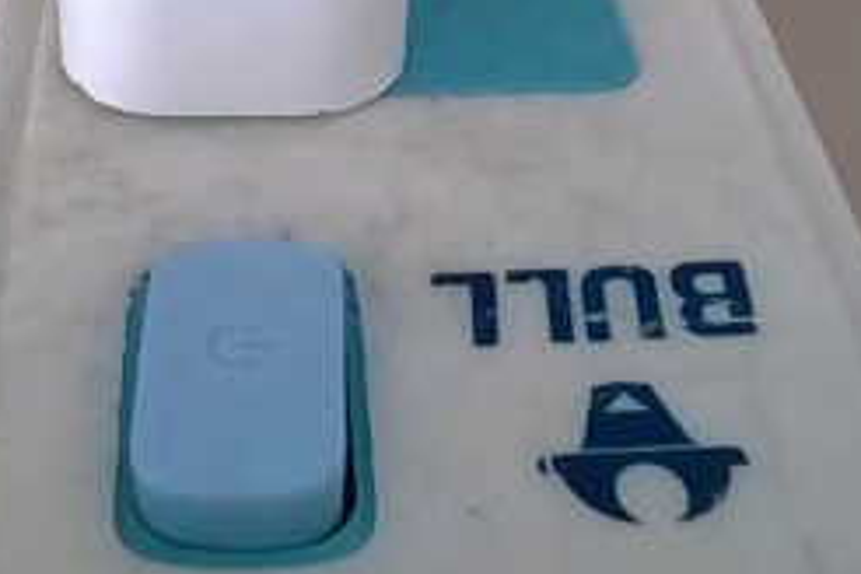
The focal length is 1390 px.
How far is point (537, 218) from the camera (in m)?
0.085
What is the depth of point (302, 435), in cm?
6.8
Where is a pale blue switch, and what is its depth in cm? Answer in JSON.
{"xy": [239, 467], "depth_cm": 6.7}
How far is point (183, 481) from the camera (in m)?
0.066
